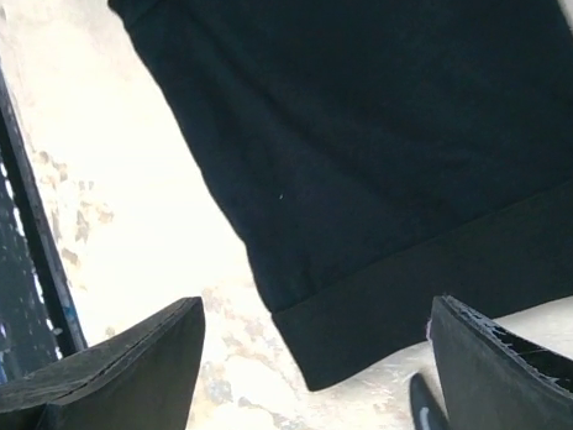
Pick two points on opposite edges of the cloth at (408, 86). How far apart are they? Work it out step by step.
Real span ≈ 17.9 cm
Edge pixels: (203, 177), (565, 17)
Span in pixels = √((565 - 203)² + (177 - 17)²) = 396 px
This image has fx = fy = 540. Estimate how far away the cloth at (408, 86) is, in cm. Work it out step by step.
Depth = focal length × real span / span in pixels = 540 × 17.9 / 396 = 24.4 cm
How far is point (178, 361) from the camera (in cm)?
12.1
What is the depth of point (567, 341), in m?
0.209
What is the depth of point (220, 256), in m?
0.282
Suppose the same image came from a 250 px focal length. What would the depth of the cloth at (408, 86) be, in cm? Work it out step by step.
Depth = focal length × real span / span in pixels = 250 × 17.9 / 396 = 11.3 cm
